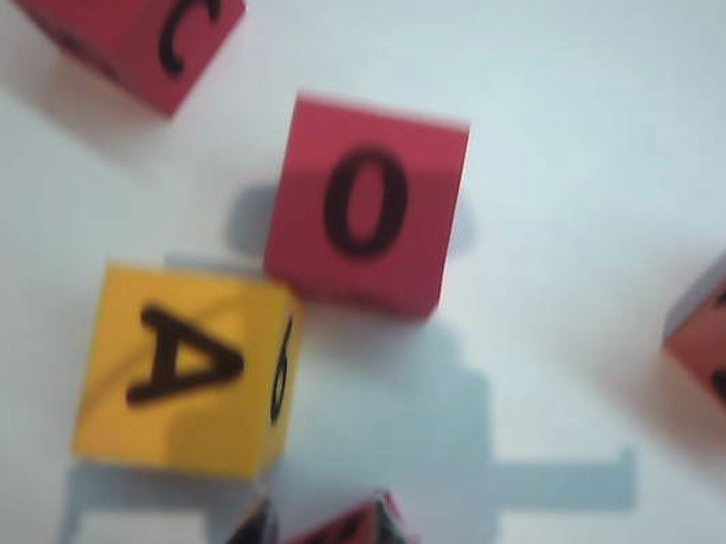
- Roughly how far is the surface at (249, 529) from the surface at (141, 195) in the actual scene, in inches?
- Just about 7 in.
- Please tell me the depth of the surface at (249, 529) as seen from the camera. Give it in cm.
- Somewhere near 9 cm.
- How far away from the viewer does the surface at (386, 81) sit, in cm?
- Looks like 23 cm.
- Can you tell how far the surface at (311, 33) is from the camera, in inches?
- Looks like 9 in.
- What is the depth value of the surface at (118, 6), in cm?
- Roughly 18 cm from the viewpoint.
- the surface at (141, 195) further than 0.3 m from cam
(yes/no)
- No.
